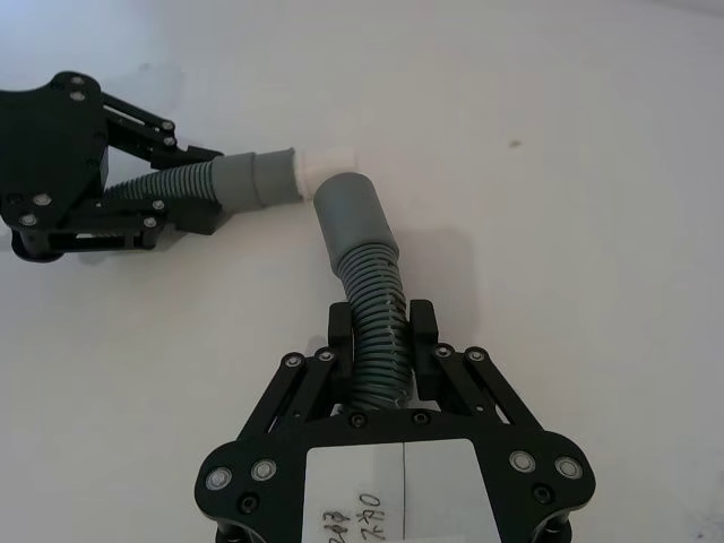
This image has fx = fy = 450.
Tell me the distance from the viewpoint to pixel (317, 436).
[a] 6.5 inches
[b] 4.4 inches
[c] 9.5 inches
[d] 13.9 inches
b
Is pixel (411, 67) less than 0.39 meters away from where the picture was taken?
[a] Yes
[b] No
a
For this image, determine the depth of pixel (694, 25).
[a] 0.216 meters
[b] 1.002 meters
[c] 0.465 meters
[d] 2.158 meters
a
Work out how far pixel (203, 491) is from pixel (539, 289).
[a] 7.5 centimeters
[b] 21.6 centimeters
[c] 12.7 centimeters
c
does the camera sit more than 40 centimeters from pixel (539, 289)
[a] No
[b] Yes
a
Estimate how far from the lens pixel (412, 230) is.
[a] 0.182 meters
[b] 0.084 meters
a
